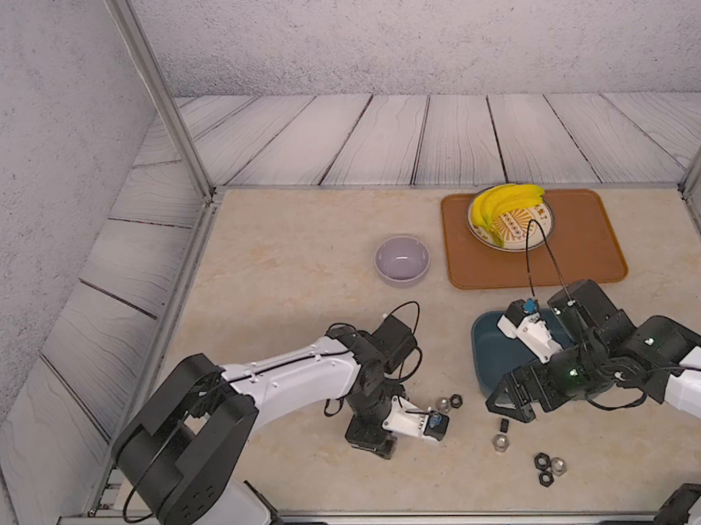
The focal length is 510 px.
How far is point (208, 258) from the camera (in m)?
1.126
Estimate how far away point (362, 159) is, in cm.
120.7
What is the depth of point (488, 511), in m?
0.792
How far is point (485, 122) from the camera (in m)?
1.127
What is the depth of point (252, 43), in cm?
98.9
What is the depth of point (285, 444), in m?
0.853
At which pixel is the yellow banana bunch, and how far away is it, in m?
(488, 204), 1.117 m
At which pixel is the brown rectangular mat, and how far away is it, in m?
(585, 235), 1.122 m
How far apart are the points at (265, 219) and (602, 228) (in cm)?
77.4
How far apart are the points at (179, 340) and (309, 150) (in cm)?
49.0
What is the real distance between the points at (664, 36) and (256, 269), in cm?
94.0
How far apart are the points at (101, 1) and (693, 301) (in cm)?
124.6
